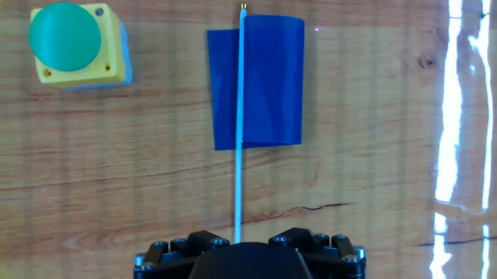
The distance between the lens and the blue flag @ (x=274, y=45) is 0.405m.
